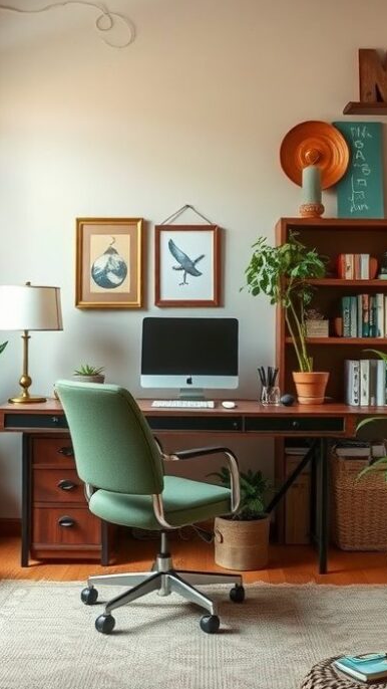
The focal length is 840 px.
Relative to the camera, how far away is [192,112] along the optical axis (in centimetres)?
439

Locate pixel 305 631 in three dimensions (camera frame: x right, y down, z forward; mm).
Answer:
(400, 1024, 3047)

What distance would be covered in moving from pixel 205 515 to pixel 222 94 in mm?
2327

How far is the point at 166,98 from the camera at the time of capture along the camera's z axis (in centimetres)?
440

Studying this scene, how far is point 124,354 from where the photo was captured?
442 cm

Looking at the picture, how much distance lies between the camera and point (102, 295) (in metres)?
4.41

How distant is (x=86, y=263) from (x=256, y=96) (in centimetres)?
124

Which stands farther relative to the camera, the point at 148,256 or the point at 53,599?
the point at 148,256

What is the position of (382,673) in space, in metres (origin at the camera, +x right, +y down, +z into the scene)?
(0.48, 0.83, 2.16)

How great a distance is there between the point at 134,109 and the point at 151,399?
152cm

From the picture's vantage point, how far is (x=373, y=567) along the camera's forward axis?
387 centimetres

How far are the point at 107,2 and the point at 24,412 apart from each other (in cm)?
221

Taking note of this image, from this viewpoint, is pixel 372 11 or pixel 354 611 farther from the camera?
pixel 372 11

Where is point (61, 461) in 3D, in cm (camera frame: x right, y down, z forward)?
(-60, 53, 387)

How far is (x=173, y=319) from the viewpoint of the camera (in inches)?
164

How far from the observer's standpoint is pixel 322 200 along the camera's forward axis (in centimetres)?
437

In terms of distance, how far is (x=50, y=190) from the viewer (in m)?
4.43

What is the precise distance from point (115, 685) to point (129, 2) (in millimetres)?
3365

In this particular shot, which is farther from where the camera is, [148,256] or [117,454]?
[148,256]

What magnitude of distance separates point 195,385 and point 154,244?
31.9 inches

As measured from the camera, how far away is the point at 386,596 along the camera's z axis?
11.3 feet
